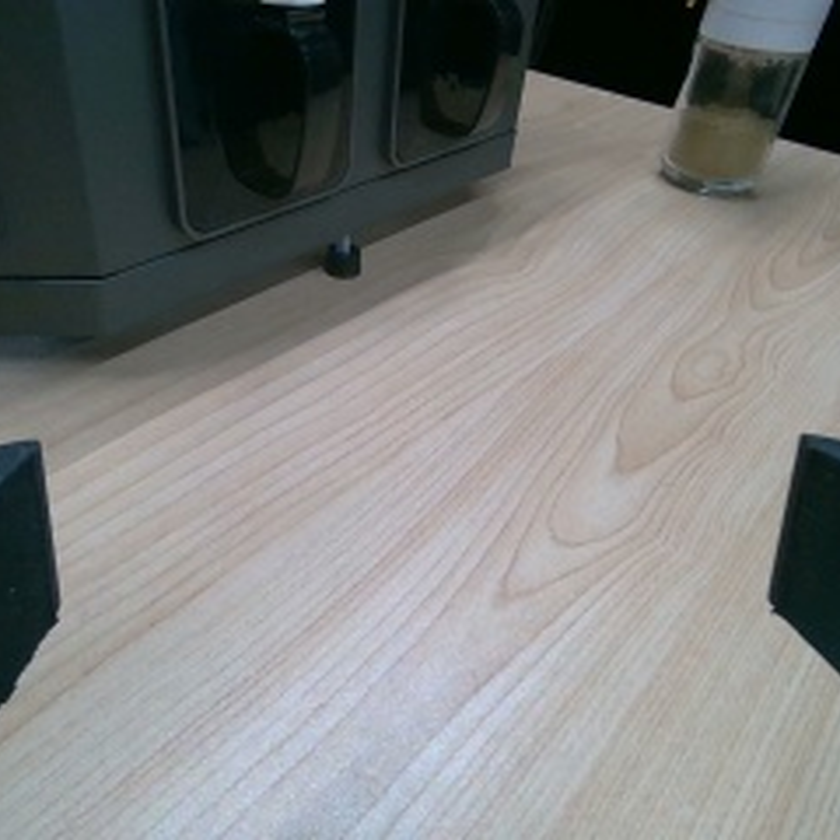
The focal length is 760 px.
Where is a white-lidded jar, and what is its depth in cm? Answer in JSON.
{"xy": [705, 152], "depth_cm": 46.8}
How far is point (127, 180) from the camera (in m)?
0.25
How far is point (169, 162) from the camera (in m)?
0.26
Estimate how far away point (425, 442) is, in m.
0.27
